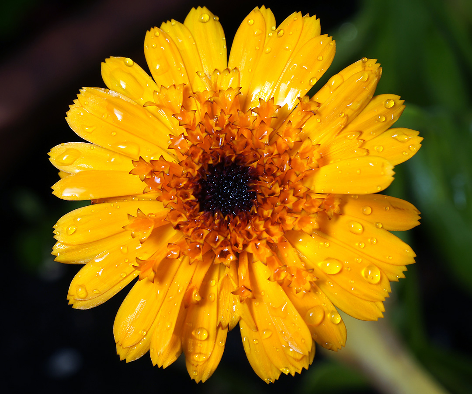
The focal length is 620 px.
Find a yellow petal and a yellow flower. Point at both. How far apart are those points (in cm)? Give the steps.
Yellow petal: pixel (202, 330), depth: about 9.7 cm
Yellow flower: pixel (234, 194), depth: about 10.6 cm
Offset across the image: about 2.2 cm
Depth offset = 10.6 - 9.7 = 0.9 cm
Total distance = sqrt(offset across the image^2 + depth offset^2) = sqrt(2.2^2 + 0.9^2) = 2.4 cm
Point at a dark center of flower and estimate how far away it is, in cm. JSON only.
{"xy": [226, 189], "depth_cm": 10.6}
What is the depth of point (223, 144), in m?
0.103
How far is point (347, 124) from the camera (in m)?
0.097
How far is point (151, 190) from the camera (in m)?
0.100
